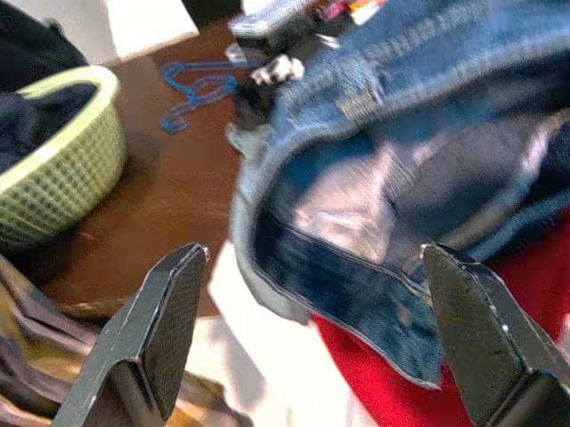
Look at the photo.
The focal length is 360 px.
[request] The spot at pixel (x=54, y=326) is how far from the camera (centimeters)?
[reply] About 32.4cm from the camera.
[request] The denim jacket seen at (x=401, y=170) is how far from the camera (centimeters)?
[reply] About 16.6cm from the camera.
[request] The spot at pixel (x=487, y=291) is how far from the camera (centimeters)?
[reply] About 7.8cm from the camera.
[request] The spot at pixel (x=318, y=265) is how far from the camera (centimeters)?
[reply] About 18.3cm from the camera.
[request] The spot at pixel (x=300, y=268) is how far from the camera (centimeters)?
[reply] About 18.1cm from the camera.
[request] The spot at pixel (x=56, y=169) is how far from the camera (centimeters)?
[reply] About 32.9cm from the camera.
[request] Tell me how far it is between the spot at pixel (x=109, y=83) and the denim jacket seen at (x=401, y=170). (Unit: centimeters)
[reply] Close to 36.1cm.
